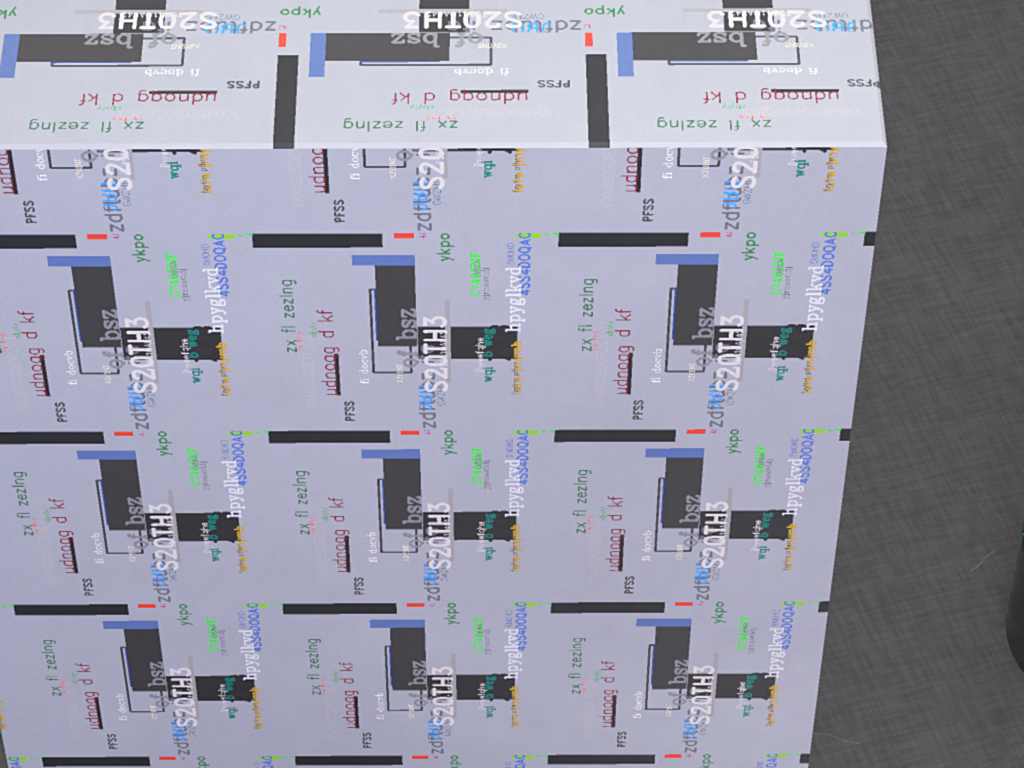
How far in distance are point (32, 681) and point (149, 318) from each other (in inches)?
5.31

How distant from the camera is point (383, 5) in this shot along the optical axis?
2.205 ft

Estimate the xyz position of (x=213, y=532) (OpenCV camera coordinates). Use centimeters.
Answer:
(-6.7, 3.3, 73.8)

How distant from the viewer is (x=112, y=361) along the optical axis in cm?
69.4

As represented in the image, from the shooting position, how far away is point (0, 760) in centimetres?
90.6

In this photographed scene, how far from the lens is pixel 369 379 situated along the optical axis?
2.293 ft

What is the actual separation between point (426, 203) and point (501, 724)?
18.3cm

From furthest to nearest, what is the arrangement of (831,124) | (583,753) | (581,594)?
1. (583,753)
2. (581,594)
3. (831,124)

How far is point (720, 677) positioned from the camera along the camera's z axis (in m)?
0.782

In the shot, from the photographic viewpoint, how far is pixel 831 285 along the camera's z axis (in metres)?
0.678

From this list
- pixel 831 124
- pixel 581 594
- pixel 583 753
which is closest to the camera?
pixel 831 124

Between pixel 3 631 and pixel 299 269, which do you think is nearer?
pixel 299 269

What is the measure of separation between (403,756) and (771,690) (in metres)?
0.093

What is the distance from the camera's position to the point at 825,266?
0.673 m

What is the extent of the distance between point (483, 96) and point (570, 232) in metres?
0.034

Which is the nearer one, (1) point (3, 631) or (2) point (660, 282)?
(2) point (660, 282)

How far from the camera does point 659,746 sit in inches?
31.65

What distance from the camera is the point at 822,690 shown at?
92.3 cm

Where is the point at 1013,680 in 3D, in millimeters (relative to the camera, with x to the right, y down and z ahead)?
(142, 84, 925)

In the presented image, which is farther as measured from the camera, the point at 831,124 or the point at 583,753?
the point at 583,753

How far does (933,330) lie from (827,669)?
135mm

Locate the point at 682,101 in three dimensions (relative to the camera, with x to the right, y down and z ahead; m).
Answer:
(0.034, -0.056, 0.654)

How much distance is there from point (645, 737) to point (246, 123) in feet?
0.728
